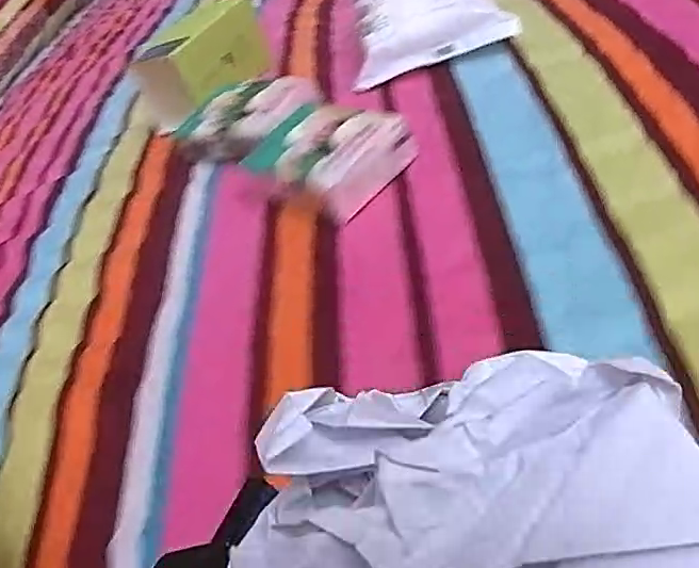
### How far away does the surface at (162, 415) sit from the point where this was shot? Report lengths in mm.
237 mm

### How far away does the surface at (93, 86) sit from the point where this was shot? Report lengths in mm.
573 mm

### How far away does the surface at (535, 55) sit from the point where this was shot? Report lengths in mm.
326 mm

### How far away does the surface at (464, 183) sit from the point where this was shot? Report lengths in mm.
267 mm

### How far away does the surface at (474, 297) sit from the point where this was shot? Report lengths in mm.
222 mm

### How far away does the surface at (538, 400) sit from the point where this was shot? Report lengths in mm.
84 mm

